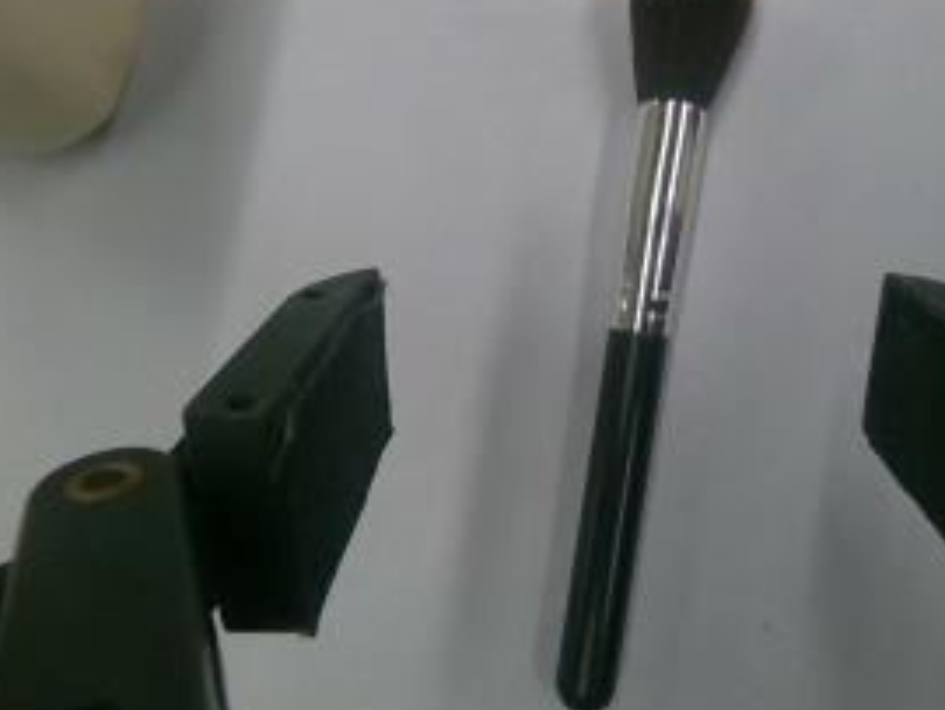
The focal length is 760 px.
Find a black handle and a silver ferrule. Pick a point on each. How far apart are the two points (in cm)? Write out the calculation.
Black handle: pixel (631, 351), depth ≈ 14.8 cm
Silver ferrule: pixel (673, 120), depth ≈ 15.2 cm
Gap in the image plane ≈ 4.7 cm
Depth gap = 15.2 - 14.8 = 0.4 cm
Straight-line distance = √(gap in the image plane² + depth gap²) = √(4.7² + 0.4²) = 4.7 cm
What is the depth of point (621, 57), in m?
0.165
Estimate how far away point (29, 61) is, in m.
0.130
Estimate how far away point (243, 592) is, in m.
0.073
